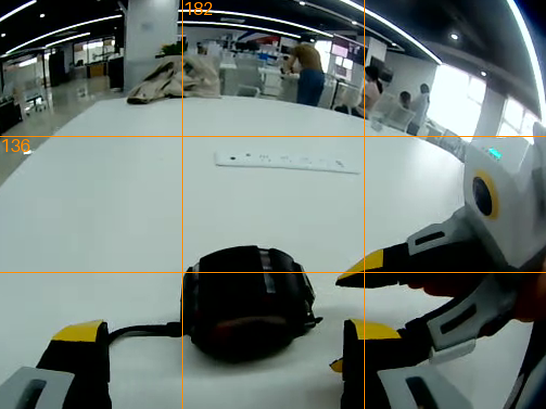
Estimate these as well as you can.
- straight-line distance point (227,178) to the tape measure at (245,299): 258 mm
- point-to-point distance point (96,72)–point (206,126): 6175 mm
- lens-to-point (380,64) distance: 3362 mm
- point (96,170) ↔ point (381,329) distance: 415 mm
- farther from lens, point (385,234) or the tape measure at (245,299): Point (385,234)
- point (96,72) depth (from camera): 3785 mm
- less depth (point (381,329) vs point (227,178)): Point (381,329)
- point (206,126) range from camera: 519 mm
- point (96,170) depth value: 294 mm
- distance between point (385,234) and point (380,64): 4442 mm
